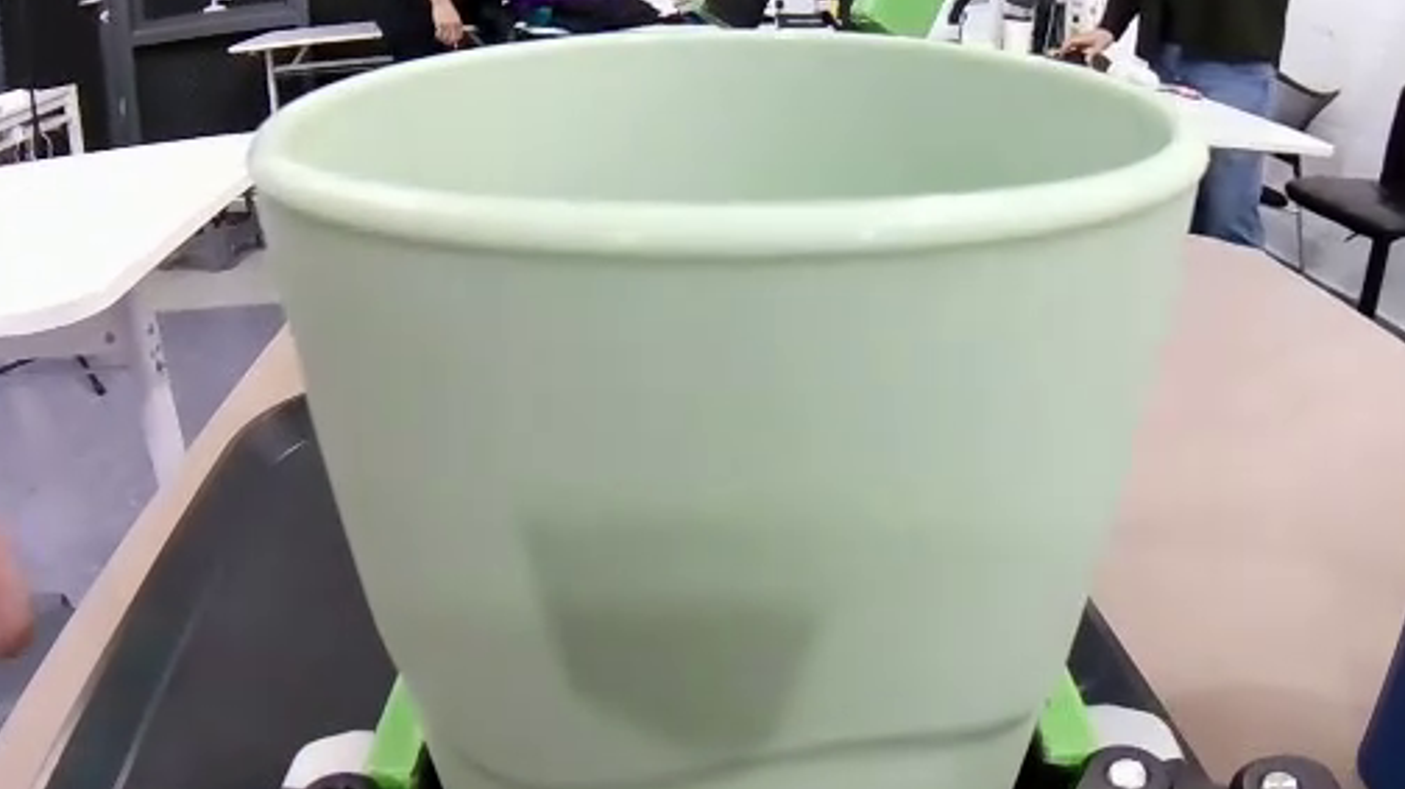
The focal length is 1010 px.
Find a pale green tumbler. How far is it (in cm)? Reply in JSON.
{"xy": [734, 352], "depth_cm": 5.7}
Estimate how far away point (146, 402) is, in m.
0.849
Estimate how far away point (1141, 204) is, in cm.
6.2
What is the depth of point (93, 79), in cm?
391.2
